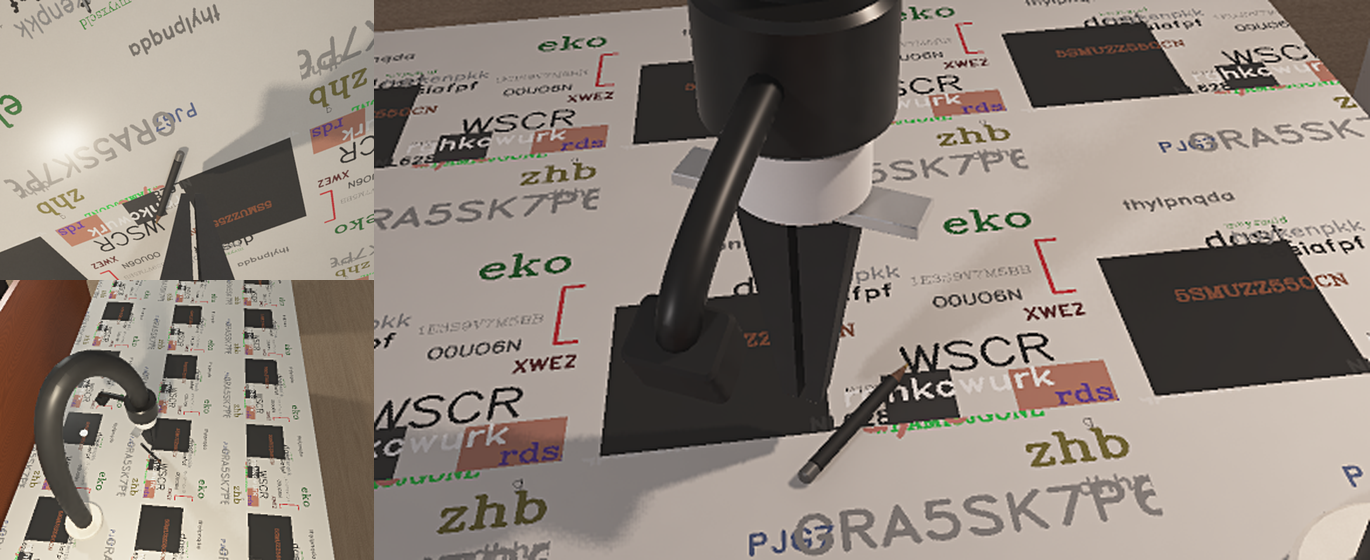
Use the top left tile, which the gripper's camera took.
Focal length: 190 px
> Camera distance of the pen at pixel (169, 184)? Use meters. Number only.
0.180
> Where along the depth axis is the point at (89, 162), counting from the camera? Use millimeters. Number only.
173
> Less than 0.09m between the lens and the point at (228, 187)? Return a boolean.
false
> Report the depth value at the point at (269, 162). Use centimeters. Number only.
18.7
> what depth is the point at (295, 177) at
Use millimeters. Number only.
197
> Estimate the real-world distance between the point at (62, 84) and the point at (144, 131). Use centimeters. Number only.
6.9
